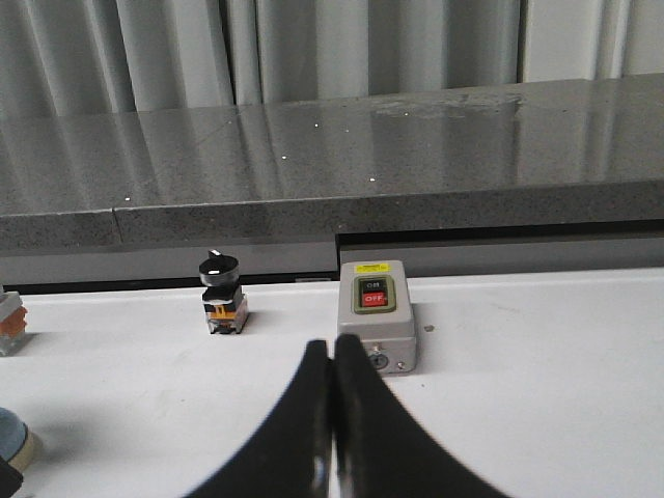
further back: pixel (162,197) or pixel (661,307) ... Pixel (162,197).
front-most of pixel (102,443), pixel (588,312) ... Pixel (102,443).
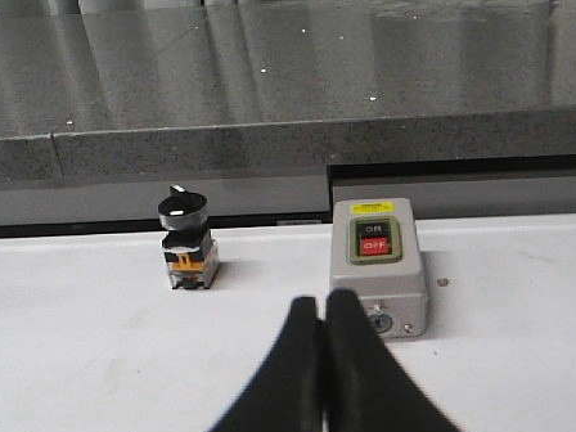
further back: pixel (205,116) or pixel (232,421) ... Pixel (205,116).
